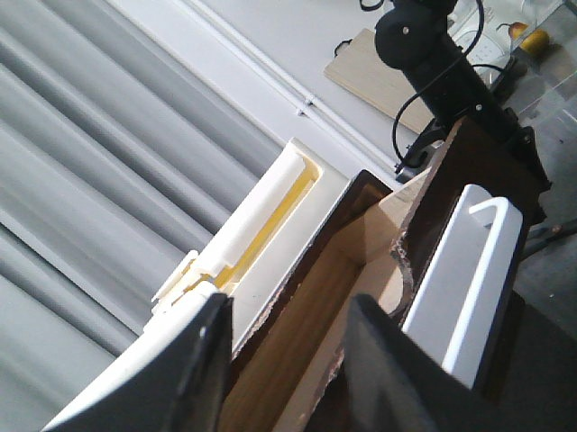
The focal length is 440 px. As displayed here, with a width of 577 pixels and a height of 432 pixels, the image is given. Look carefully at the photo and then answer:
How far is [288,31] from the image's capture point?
4.232 ft

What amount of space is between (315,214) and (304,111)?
32.36 inches

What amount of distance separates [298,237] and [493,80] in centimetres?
88.7

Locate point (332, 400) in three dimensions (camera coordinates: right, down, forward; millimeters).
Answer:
(19, 88, 195)

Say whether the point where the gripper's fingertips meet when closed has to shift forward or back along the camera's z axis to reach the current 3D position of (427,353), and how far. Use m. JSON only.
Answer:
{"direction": "back", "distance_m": 0.033}

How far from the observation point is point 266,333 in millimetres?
326

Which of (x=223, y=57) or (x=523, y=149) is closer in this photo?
(x=523, y=149)

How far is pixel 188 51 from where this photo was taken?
112.2cm

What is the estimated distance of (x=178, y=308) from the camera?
1.002ft

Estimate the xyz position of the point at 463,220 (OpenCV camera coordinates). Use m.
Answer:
(0.104, 0.013, 0.267)

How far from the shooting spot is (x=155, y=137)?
102.3 centimetres

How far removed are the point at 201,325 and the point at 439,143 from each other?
44.7cm

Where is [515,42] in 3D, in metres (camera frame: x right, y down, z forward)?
(0.536, -0.369, 1.063)

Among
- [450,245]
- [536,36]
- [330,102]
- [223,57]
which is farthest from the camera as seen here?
[330,102]

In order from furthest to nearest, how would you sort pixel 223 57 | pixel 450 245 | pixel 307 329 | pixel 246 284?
1. pixel 223 57
2. pixel 307 329
3. pixel 246 284
4. pixel 450 245

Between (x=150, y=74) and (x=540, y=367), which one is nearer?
(x=540, y=367)

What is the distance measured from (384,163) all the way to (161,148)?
58.0cm

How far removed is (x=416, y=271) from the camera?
245 millimetres

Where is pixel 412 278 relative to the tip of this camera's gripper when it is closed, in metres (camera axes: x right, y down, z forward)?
(0.068, 0.011, 0.126)

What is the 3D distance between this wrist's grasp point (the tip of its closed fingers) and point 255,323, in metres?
0.223

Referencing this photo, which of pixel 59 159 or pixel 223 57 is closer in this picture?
pixel 59 159

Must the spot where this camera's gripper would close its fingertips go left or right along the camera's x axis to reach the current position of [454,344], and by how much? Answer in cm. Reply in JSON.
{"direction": "right", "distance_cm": 7.3}

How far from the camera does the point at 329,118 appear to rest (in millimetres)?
1215

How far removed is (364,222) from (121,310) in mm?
529

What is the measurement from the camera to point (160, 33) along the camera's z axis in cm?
111.2

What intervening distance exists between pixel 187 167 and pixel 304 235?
695 mm

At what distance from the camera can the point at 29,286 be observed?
30.62 inches
